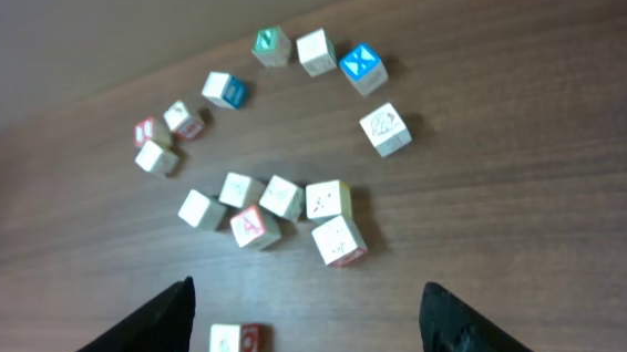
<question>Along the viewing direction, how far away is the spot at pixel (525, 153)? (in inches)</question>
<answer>About 10.9 in from the camera.</answer>
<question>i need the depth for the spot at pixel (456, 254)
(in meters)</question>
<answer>I'd estimate 0.276 m.</answer>
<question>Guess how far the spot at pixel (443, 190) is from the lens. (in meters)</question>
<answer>Approximately 0.294 m.</answer>
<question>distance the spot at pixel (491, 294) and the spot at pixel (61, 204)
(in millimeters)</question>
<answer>Around 553 mm, point to point.</answer>
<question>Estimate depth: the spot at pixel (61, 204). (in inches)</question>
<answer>I'd say 20.0 in.</answer>
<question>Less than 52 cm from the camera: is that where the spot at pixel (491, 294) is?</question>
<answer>Yes</answer>
